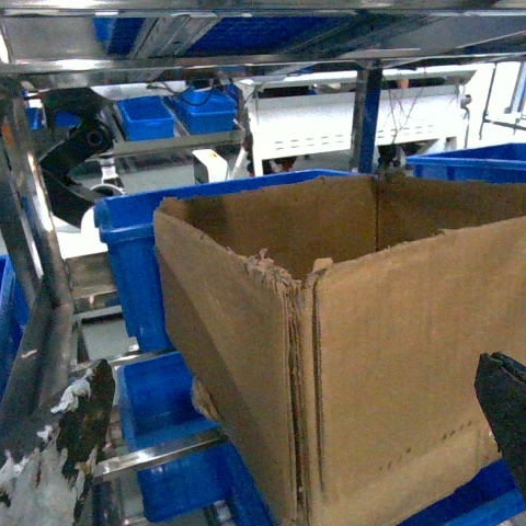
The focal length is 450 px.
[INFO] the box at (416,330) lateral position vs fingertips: 84mm right
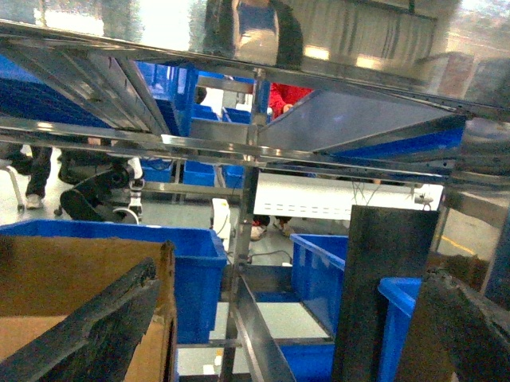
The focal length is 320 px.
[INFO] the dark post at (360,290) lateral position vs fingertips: 134mm right
